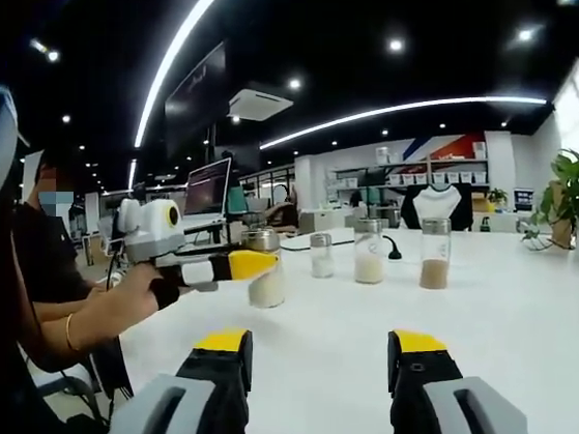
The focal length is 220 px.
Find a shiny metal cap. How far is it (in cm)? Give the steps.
Position in the image: (263, 239)
Edges: (241, 239), (279, 239)
Size in pixels = 279 - 241 = 38 px
Real size ≈ 4.2 cm
Depth = focal length · real size / size in pixels = 220 · 4.2 / 38 = 24.3 cm
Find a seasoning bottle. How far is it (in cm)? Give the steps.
Position in the image: (369, 265)
Edges: (368, 219), (368, 283)
Size in pixels = 283 - 219 = 64 px
Real size ≈ 12.1 cm
Depth = focal length · real size / size in pixels = 220 · 12.1 / 64 = 41.6 cm
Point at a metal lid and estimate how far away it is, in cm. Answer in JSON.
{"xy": [431, 225], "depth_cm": 33.9}
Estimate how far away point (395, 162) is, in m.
4.956
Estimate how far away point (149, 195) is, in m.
4.554
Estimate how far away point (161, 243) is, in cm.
18.8
